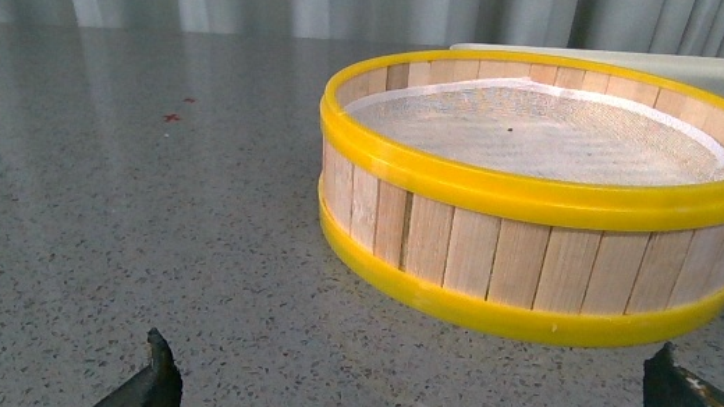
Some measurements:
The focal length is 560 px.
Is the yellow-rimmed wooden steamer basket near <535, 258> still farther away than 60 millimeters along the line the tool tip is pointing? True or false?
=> true
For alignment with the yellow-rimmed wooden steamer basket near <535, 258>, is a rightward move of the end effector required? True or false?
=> true
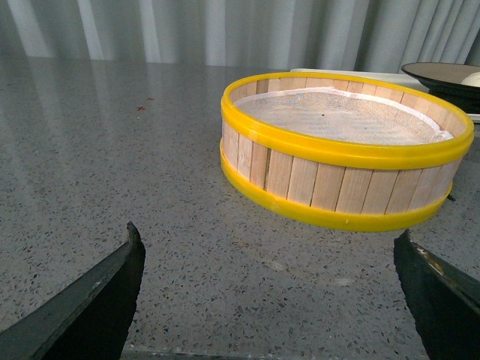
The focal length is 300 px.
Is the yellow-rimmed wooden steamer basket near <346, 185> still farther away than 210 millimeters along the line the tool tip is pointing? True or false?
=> false
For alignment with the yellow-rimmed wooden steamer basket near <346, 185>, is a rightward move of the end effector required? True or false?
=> true
